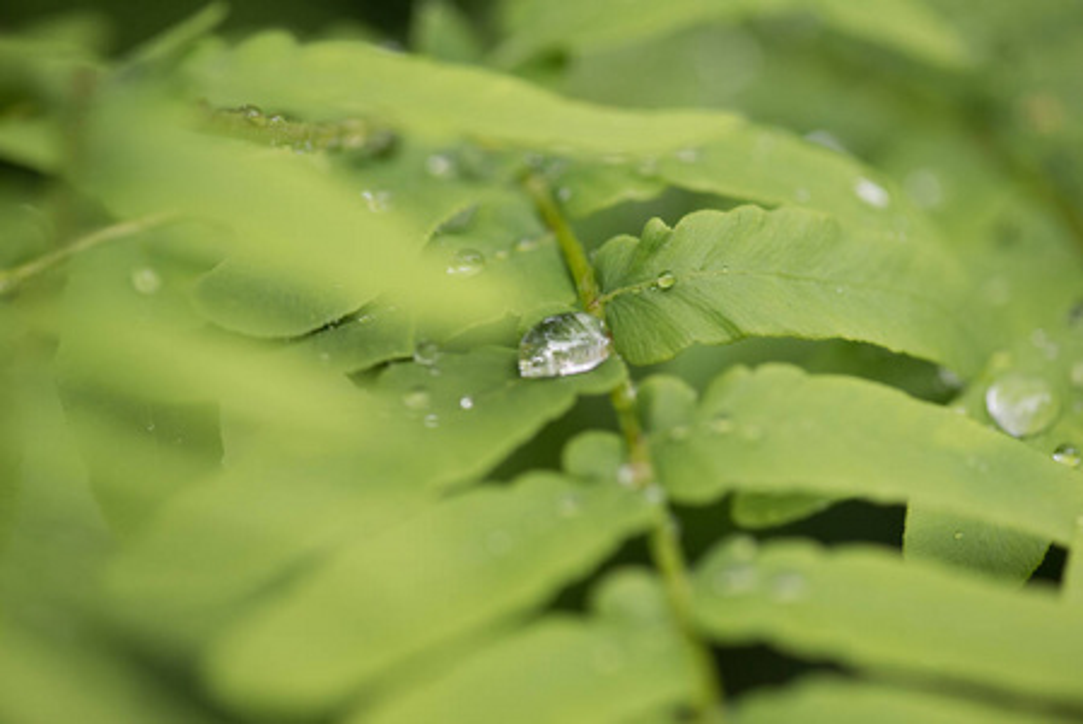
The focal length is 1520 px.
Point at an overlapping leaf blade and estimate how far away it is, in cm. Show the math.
Pixel: (420, 590)
Edge pixels: (213, 686), (628, 493)
Apparent span = √((628 − 213)² + (686 − 493)²) = 458 px
True span ≈ 2.4 cm
Depth = focal length × true span / apparent span = 1520 × 2.4 / 458 = 8.0 cm
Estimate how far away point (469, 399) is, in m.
0.093
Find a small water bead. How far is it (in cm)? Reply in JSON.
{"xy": [563, 346], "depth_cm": 9.9}
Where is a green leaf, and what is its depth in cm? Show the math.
Pixel: (430, 97)
Edge pixels: (189, 63), (734, 121)
Apparent span = √((734 − 189)² + (121 − 63)²) = 548 px
True span ≈ 3.7 cm
Depth = focal length × true span / apparent span = 1520 × 3.7 / 548 = 10.3 cm
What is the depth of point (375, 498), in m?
0.083
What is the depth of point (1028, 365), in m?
0.116
